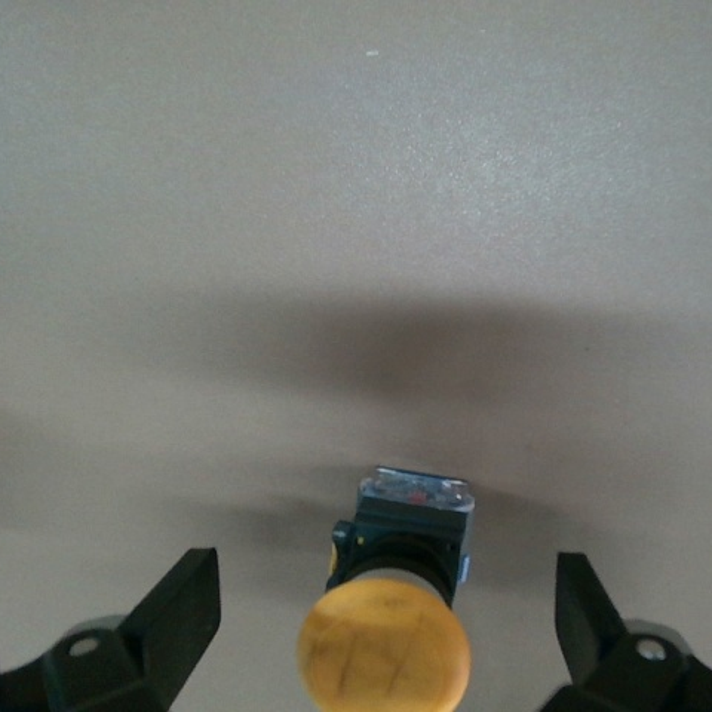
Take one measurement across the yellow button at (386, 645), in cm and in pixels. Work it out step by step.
Physical size ≈ 3.7 cm
Opposite edges: (298, 645), (467, 645)
Size in the image = 467 − 298 = 169 px
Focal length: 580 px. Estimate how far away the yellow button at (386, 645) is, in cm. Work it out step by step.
Distance = focal length × physical size ÷ size in the image = 580 × 3.7 ÷ 169 = 12.7 cm
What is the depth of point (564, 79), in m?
0.172
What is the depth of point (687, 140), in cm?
17.3
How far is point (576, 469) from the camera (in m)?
0.194
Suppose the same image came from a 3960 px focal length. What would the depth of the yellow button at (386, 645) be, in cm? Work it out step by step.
Distance = focal length × physical size ÷ size in the image = 3960 × 3.7 ÷ 169 = 86.7 cm
